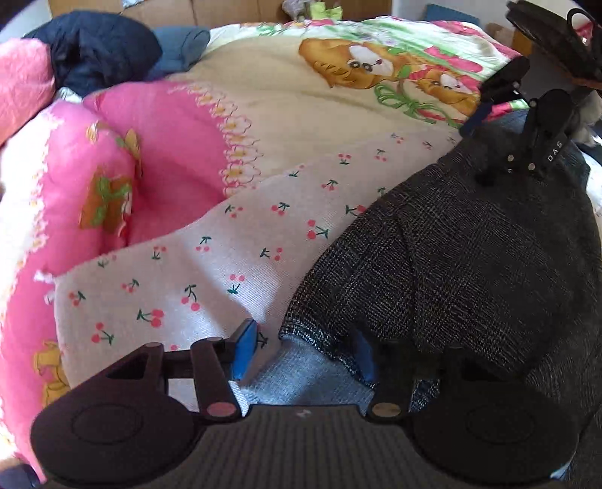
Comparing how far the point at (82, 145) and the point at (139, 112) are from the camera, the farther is the point at (139, 112).
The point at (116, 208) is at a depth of 19 centimeters.
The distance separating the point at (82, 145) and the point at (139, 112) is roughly 8 centimeters.
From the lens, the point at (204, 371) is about 8 centimeters away.
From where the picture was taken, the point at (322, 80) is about 36 centimeters away.
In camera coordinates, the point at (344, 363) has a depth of 13 centimeters.
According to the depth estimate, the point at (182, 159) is 23 centimeters from the camera.
